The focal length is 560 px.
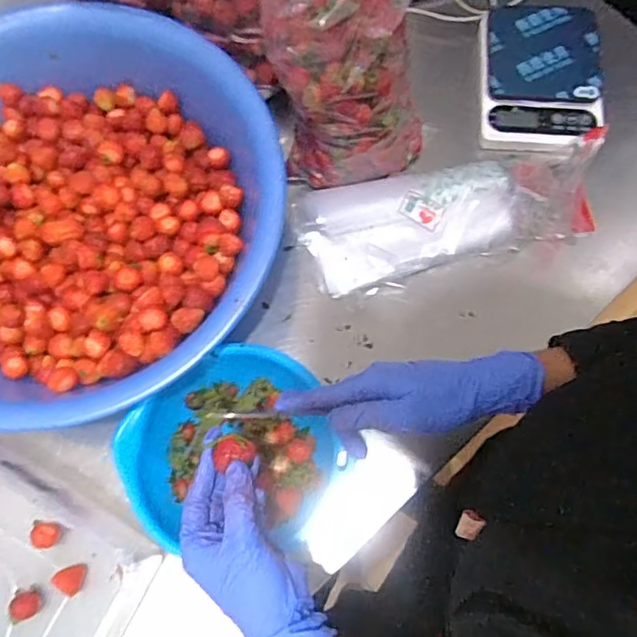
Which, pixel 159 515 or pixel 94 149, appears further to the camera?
pixel 94 149

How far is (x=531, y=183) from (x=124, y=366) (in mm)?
451

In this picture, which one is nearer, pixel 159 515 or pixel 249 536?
pixel 249 536

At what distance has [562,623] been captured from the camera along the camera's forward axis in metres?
0.359

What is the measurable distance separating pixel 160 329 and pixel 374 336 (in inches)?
8.64

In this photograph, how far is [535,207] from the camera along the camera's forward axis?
59.9 cm

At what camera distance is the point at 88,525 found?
1.745 feet

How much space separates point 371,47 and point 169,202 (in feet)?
0.828

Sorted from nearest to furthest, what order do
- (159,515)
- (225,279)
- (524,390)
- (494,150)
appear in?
(524,390)
(159,515)
(225,279)
(494,150)

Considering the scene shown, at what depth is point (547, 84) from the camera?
0.653 meters

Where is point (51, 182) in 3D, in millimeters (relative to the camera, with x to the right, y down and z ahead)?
(-281, -144, 594)

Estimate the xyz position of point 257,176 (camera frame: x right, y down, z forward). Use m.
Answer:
(-0.059, -0.138, 0.550)

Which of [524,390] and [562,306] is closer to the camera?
[524,390]

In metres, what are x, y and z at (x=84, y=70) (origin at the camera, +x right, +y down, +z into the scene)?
(-0.249, -0.264, 0.602)

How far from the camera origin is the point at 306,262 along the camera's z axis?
61.6 cm

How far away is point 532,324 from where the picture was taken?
584 mm

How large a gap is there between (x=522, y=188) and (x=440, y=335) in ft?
0.593

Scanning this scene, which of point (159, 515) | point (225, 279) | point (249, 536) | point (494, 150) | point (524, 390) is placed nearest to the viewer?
point (249, 536)

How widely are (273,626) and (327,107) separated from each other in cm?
41.7

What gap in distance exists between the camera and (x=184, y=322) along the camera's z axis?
0.508 m

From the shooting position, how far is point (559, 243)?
624mm

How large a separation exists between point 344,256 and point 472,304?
14.7cm

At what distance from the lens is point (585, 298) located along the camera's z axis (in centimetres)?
59.8
